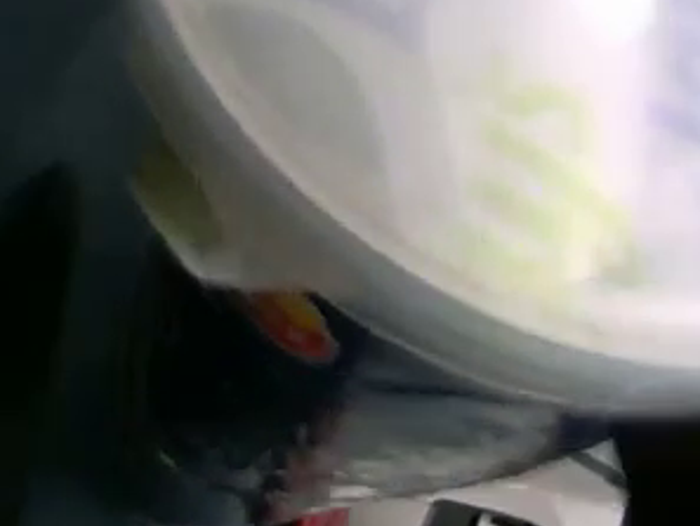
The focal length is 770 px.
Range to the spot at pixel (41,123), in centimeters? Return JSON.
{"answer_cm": 26.5}
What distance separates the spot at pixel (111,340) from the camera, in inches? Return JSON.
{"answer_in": 9.5}
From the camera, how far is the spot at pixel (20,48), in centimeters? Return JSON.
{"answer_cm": 27.5}
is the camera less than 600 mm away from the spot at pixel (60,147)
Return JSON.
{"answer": true}
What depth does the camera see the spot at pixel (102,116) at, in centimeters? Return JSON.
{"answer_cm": 27.3}
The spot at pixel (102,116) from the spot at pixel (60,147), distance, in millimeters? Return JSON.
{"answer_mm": 20}
